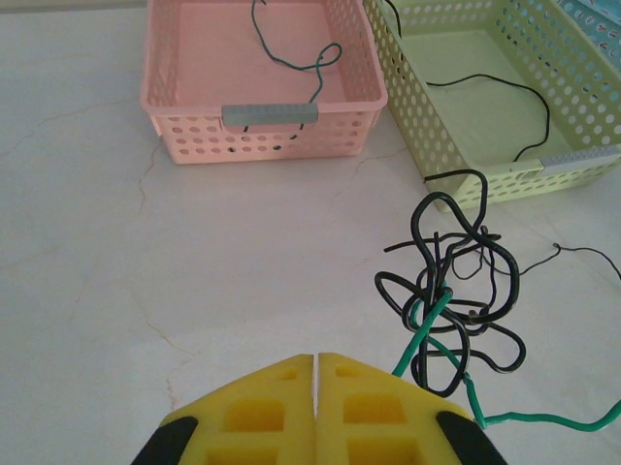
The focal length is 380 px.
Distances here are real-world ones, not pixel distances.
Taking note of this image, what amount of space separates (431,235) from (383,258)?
55mm

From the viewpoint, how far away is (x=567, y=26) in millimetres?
418

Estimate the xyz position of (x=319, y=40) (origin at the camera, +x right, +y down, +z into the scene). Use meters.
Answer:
(0.011, -0.243, 0.480)

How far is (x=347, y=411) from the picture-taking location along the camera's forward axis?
7.0 cm

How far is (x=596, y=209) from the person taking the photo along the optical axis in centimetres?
39.8

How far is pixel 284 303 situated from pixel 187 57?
0.318 meters

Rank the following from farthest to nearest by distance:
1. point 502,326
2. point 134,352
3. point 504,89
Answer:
point 504,89 → point 502,326 → point 134,352

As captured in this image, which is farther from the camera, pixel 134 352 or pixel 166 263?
pixel 166 263

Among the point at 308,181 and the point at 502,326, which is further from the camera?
the point at 308,181

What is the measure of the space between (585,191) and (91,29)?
602 mm

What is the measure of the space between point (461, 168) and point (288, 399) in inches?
11.54

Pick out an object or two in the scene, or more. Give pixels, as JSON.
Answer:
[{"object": "knotted cables", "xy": [444, 295]}]

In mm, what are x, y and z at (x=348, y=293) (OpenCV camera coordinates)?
(33, 53, 332)

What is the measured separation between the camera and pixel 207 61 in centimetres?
44.6

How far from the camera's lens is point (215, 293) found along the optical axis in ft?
1.056

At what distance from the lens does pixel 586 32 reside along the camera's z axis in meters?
0.445

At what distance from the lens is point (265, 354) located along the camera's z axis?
0.302 m

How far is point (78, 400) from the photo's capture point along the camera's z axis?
0.275 m
